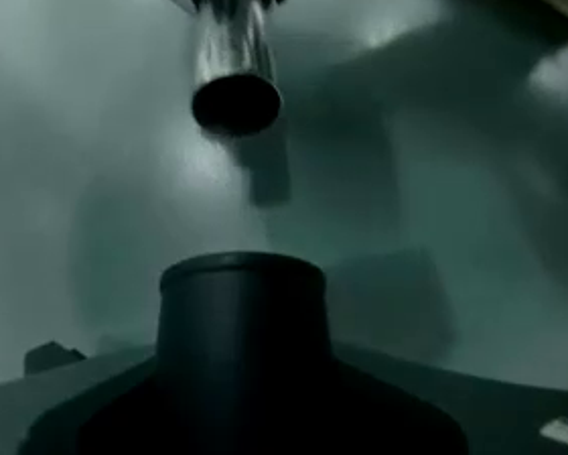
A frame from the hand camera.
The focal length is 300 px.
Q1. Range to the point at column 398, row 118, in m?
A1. It's about 0.232 m away.

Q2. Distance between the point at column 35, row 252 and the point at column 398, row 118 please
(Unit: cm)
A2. roughly 30.3 cm

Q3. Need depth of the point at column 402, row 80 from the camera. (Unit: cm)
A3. Roughly 24.3 cm from the viewpoint.

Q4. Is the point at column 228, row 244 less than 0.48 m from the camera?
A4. yes

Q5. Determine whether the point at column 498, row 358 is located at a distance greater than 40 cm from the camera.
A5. no

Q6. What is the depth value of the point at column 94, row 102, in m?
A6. About 0.226 m from the camera.

